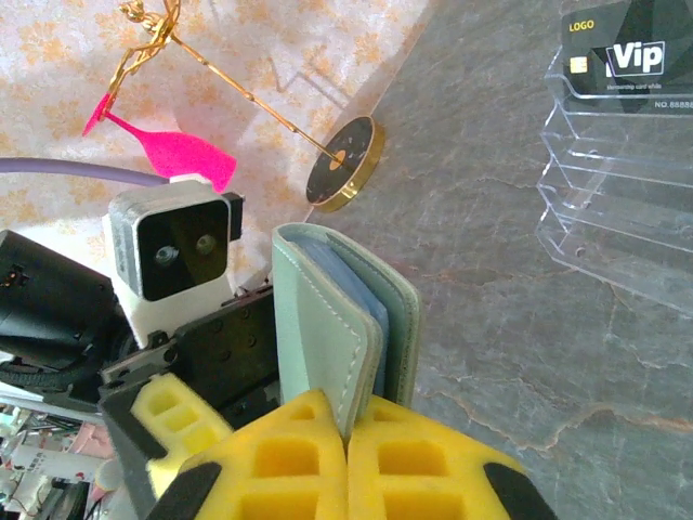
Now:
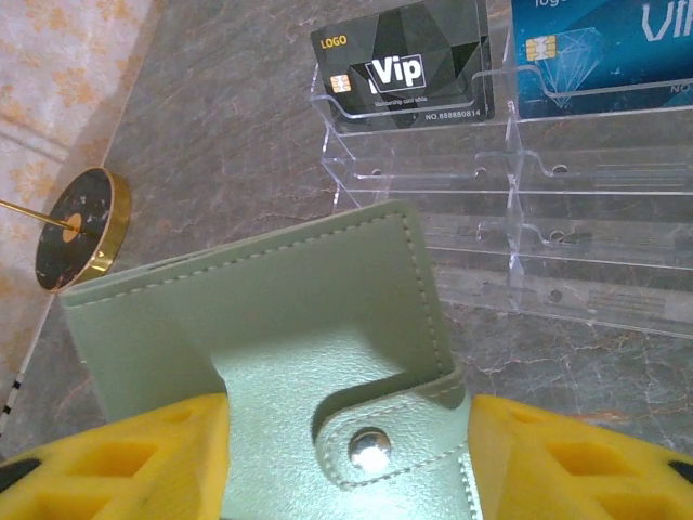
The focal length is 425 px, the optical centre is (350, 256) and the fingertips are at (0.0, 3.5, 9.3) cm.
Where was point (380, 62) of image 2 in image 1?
[621, 47]
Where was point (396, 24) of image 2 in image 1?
[647, 11]
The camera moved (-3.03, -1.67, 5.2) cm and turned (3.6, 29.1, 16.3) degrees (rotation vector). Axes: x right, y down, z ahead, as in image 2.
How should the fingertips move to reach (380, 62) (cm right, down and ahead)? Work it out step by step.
Match in image 1: (621, 47)
Lens distortion: small
With the camera's turn undone = (621, 47) rotated by (-3.6, -29.1, -16.3) degrees = (322, 75)
Disparity in x = 322 - 380 = -58 px
Pixels from centre = 322 - 350 = -28 px
Depth = (focal length * move right - pixels from centre * move ahead) / disparity = (425 * (-3.03) - (-28) * 5.2) / (-58) = (-1287.75 - (-145.6)) / (-58) = -1142.15 / (-58) = 19.7 cm
Right of the camera = (x - centre x) * depth / focal length = (380 - 350) * 19.7 / 425 = 1.4 cm
Down from the camera = (y - centre y) * depth / focal length = (62 - 256) * 19.7 / 425 = -9.0 cm
Offset = (right, down, depth) - fingertips = (1.4, -9.0, 19.7) - (0.0, 3.5, 9.3) = (1.4, -12.5, 10.4) cm
Between the fingers? no
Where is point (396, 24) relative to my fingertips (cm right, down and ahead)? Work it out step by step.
Match in image 1: (647, 11)
Lens distortion: small
With the camera's turn undone = (647, 11) rotated by (-3.6, -29.1, -16.3) degrees = (332, 45)
Disparity in x = 332 - 396 = -64 px
Pixels from centre = 332 - 350 = -18 px
Depth = (focal length * move right - pixels from centre * move ahead) / disparity = (425 * (-3.03) - (-18) * 5.2) / (-64) = (-1287.75 - (-93.6)) / (-64) = -1194.15 / (-64) = 18.7 cm
Right of the camera ≈ 2.1 cm
Down from the camera ≈ -10.3 cm
Offset = (right, down, depth) - fingertips = (2.1, -10.3, 18.7) - (0.0, 3.5, 9.3) = (2.1, -13.8, 9.4) cm
Between the fingers? no
